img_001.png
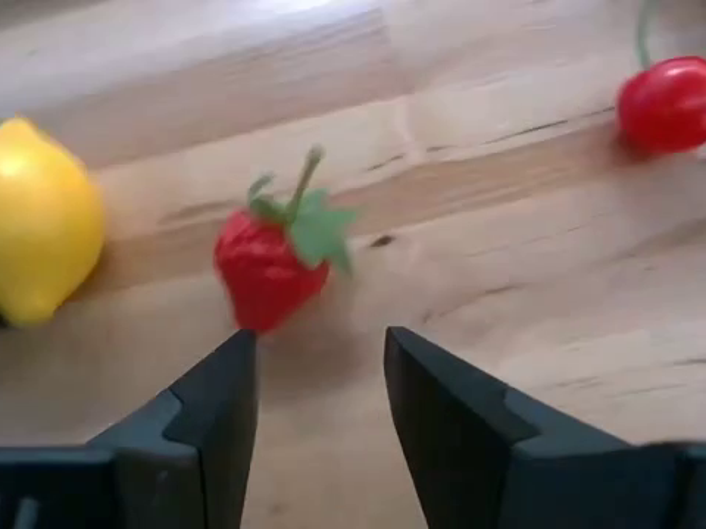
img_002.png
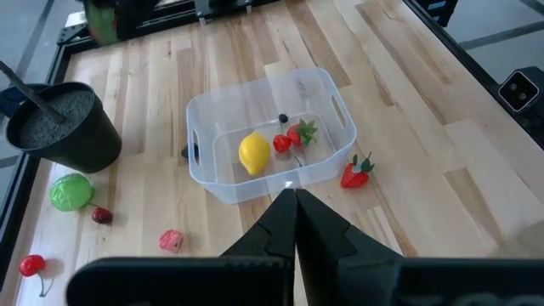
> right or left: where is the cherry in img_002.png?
Left
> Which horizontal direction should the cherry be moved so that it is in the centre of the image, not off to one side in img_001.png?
Left
